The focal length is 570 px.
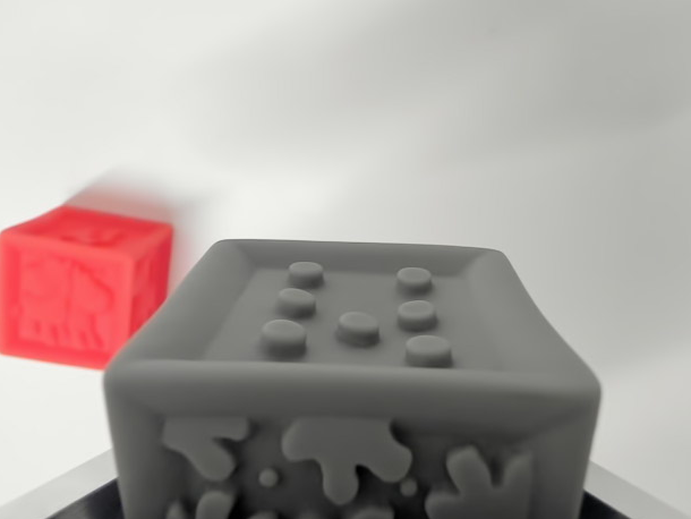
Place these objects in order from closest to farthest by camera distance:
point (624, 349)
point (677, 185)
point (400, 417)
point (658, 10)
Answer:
point (400, 417), point (658, 10), point (677, 185), point (624, 349)

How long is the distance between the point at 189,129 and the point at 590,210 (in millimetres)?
194

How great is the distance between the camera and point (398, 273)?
9.6cm

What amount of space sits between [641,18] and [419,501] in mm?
253

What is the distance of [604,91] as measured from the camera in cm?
26.0

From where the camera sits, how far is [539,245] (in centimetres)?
28.1

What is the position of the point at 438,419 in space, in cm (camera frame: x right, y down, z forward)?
(1.1, 1.9, 6.9)

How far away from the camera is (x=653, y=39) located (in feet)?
0.830

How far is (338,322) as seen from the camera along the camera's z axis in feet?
0.274

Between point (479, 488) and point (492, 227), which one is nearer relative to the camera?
point (479, 488)

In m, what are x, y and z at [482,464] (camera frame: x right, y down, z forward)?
(0.017, 0.025, 0.071)

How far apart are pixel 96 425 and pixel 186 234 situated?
12.2 centimetres

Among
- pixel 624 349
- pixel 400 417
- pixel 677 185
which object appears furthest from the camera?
pixel 624 349

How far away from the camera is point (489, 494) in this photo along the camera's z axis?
2.86 inches

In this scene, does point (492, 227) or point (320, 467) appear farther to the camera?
point (492, 227)

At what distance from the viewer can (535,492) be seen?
0.074 meters

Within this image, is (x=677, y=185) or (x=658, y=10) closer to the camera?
(x=658, y=10)

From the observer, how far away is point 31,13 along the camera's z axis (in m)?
0.257

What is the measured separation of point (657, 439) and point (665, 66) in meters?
0.193

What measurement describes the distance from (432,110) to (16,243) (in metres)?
0.184

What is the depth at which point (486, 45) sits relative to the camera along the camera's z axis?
25.6cm

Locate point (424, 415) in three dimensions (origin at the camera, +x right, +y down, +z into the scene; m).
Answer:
(0.010, 0.019, 0.069)

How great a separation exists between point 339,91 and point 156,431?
0.216m
